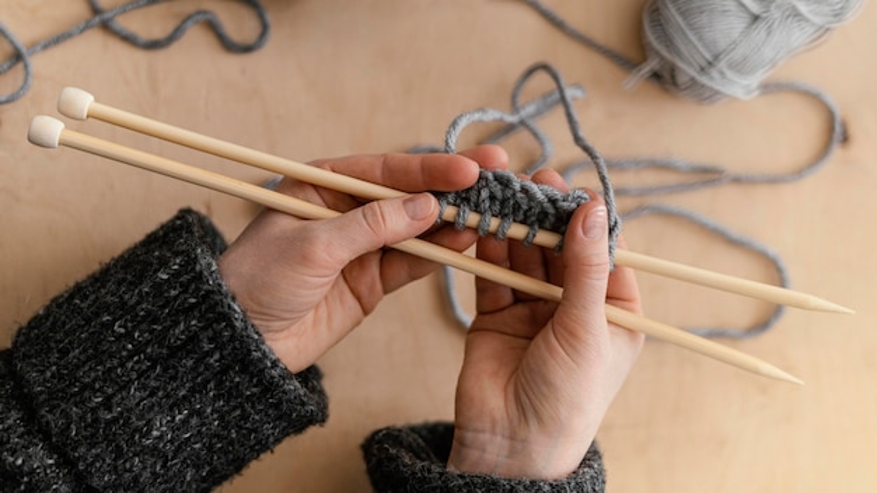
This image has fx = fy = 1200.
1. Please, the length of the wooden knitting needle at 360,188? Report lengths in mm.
340 mm.
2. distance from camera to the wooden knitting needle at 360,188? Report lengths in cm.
50.7 cm.
